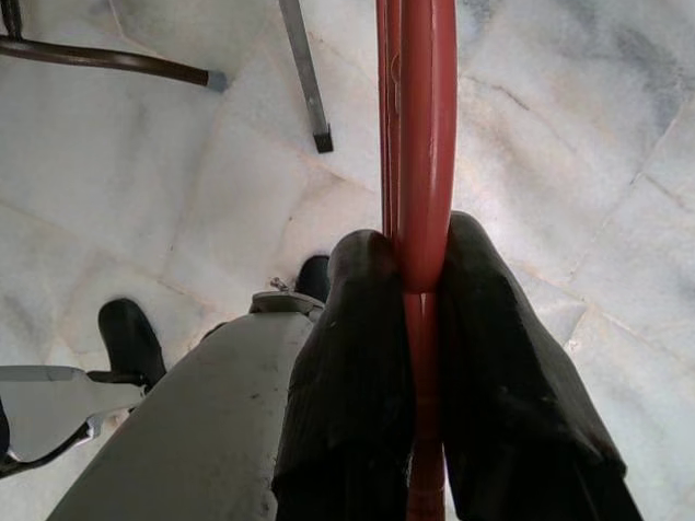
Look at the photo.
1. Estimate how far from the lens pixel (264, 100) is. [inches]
24.2 inches
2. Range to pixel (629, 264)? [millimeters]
629 millimeters
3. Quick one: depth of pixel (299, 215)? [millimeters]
628 millimeters
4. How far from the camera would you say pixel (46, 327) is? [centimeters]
65.9 centimeters
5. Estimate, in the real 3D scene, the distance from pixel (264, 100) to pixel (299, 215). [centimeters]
16.7 centimeters
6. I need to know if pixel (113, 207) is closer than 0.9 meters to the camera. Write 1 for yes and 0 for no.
1
